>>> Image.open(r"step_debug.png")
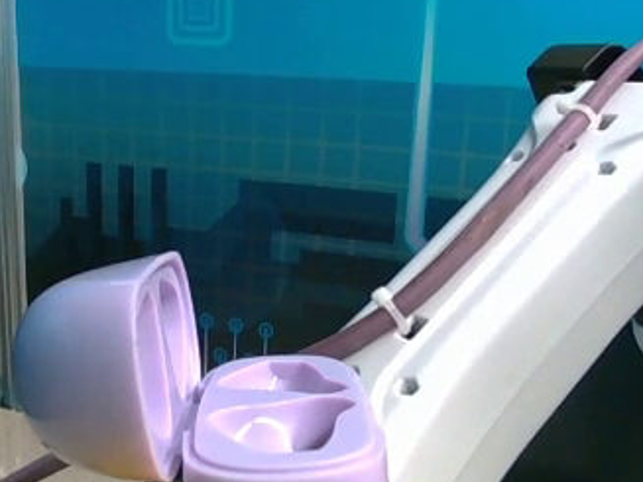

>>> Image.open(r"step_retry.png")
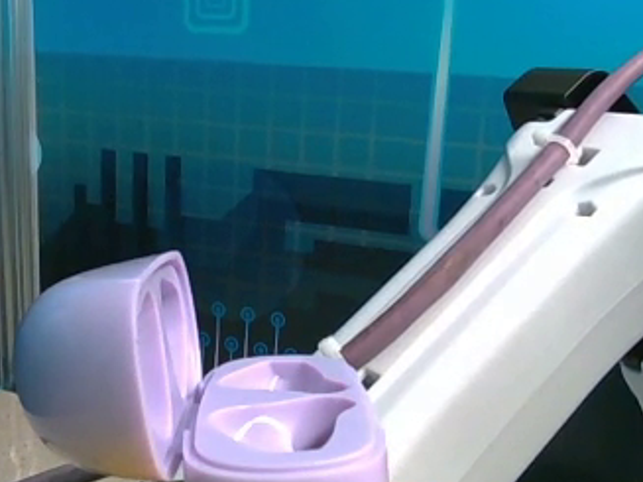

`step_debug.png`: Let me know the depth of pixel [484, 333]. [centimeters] It's roughly 21.0 centimetres from the lens.
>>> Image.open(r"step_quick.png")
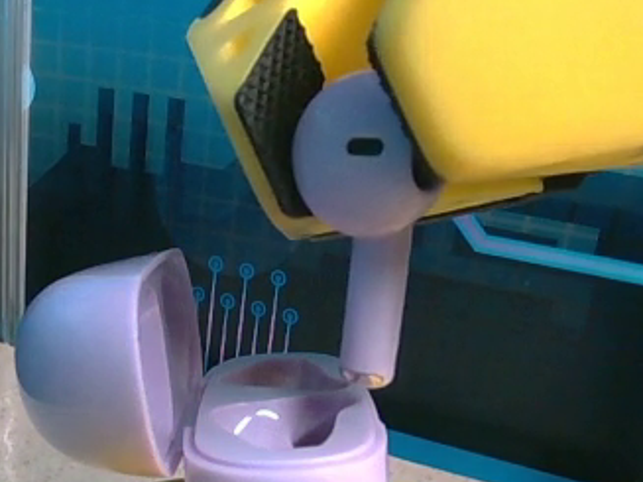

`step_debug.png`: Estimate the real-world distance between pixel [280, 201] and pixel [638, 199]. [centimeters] Somewhere around 60.3 centimetres.
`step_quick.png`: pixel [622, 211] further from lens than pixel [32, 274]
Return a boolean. false
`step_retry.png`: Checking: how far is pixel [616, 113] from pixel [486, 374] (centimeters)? They're about 11.7 centimetres apart.
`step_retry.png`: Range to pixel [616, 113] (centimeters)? The depth is 26.0 centimetres.
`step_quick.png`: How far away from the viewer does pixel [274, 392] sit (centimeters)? 7.8 centimetres, roughly.
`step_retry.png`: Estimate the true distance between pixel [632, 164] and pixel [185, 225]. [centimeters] Roughly 69.5 centimetres in a straight line.
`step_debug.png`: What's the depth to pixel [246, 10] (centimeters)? Roughly 79.1 centimetres from the viewpoint.
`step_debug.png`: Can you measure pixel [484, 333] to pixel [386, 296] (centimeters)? I'd say 3.1 centimetres.
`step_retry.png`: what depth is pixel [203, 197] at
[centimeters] Maybe 85.5 centimetres.
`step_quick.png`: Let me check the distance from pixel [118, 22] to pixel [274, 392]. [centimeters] I get 79.6 centimetres.
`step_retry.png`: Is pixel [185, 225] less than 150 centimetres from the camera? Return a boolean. true
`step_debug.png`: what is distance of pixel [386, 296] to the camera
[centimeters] It's roughly 22.6 centimetres from the lens.
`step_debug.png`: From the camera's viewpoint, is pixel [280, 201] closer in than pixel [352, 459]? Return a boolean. false
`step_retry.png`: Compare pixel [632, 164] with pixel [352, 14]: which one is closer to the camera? Looks like pixel [632, 164].
